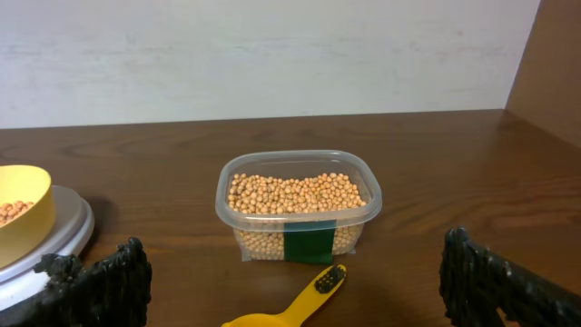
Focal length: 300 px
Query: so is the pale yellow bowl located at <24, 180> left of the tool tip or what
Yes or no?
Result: Yes
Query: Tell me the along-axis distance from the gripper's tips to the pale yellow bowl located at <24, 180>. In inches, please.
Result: 7.7 in
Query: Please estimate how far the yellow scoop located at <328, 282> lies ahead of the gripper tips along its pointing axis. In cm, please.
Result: 12.7 cm
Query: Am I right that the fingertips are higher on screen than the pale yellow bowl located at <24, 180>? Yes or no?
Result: No
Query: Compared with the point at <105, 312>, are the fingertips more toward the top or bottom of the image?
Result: Top
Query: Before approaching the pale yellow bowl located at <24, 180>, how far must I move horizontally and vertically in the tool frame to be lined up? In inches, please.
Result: Left 10.9 in and down 2.9 in
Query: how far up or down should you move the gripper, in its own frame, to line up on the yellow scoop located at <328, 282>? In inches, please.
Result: Down 5.5 in
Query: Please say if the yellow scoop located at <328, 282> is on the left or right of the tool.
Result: Right
